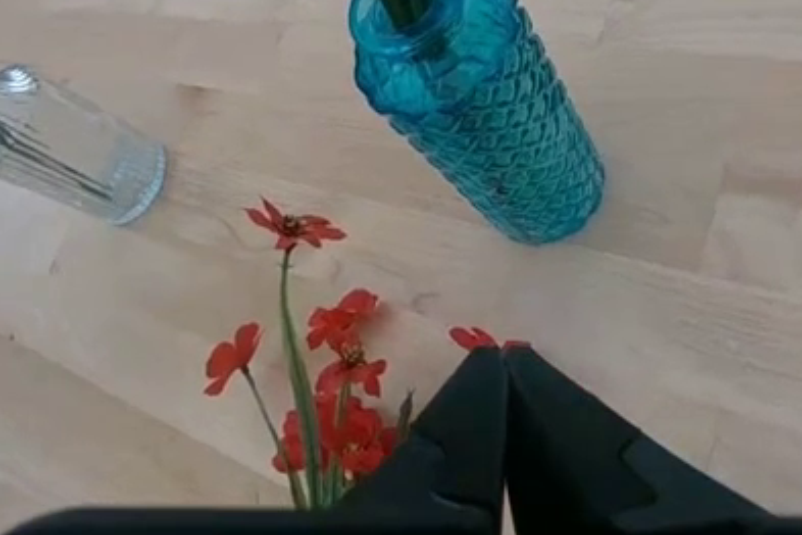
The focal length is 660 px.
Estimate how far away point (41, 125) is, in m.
0.344
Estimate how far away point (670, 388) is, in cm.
24.6
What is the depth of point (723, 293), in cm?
24.8
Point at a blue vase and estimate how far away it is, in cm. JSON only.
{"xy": [456, 78], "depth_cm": 18.0}
